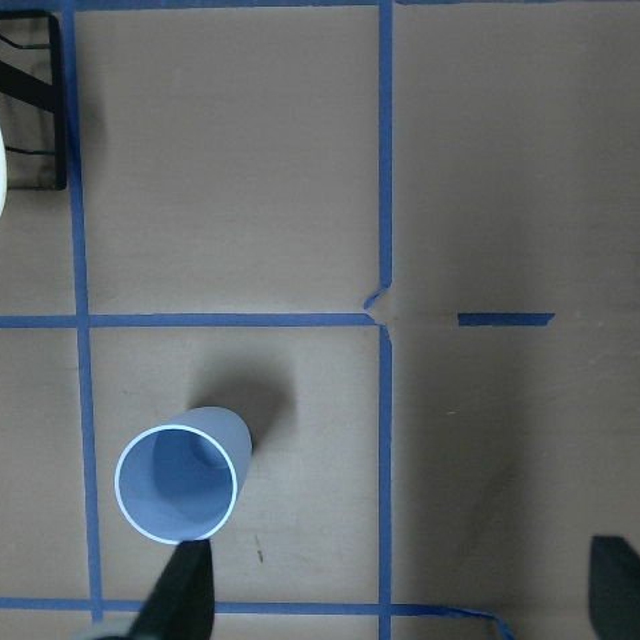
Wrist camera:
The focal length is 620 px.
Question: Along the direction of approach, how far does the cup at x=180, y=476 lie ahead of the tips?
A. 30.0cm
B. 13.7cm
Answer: A

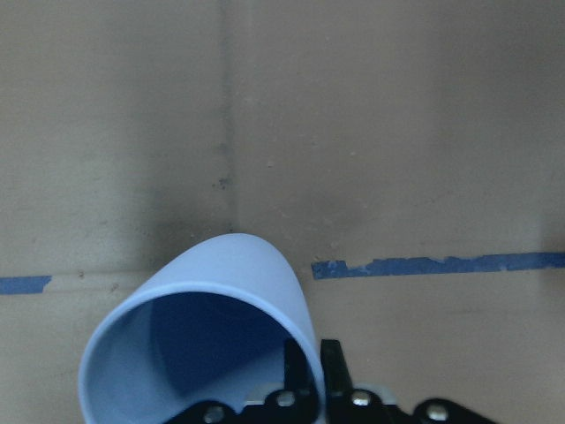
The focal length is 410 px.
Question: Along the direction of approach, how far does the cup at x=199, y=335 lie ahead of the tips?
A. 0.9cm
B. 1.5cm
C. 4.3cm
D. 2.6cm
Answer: C

